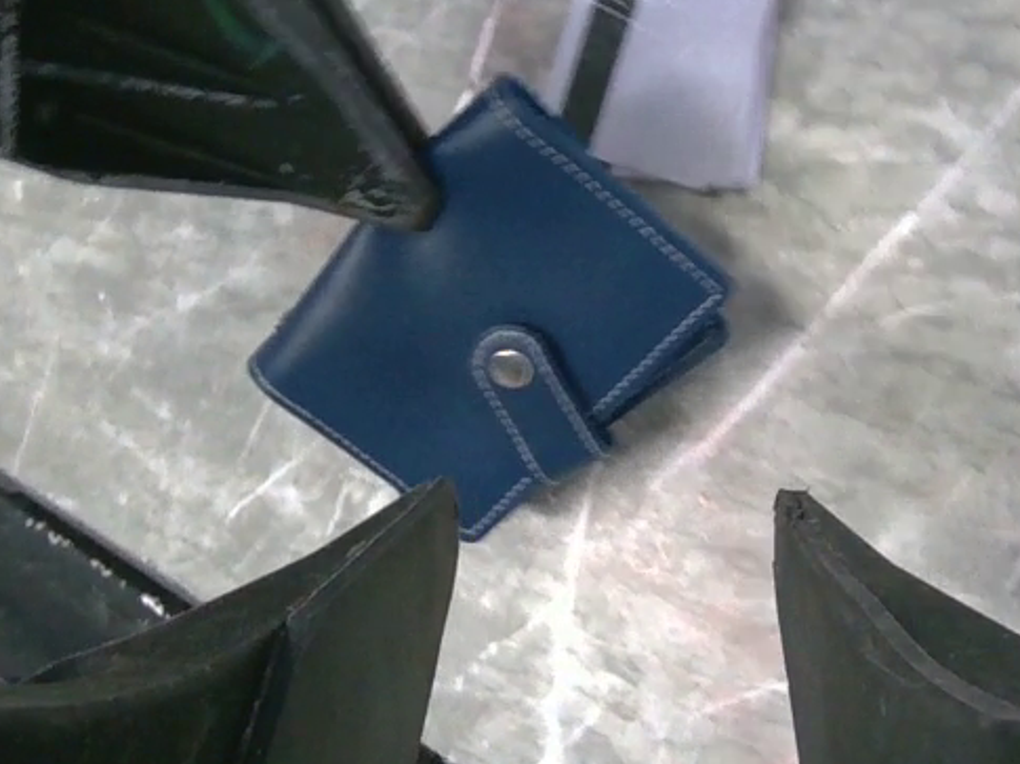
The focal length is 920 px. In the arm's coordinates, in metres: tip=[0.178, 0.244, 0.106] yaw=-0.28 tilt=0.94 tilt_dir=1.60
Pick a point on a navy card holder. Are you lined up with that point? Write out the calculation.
Navy card holder: at (486, 331)
Where the gripper would land if lowered straight down: (770, 470)
Gap right in the image ≈ -0.055 m
Gap up in the image ≈ 0.034 m
Image right, in the arm's axes = (cos(yaw), sin(yaw)) = (cos(-0.28), sin(-0.28)) = (0.961, -0.276)
Image up, in the arm's axes = (-sin(yaw), cos(yaw)) = (0.276, 0.961)
Move = gap right × image right + gap up × image up = -0.055 × (0.961, -0.276) + 0.034 × (0.276, 0.961) = (-0.043, 0.048) m
Goal = tip + move = (0.178, 0.244) + (-0.043, 0.048) = (0.135, 0.292) m
Length of the move = √((-0.043)² + 0.048²) = 0.064 m
Lined up (within 0.02 m)? 0.064 ≥ 0.02, so no
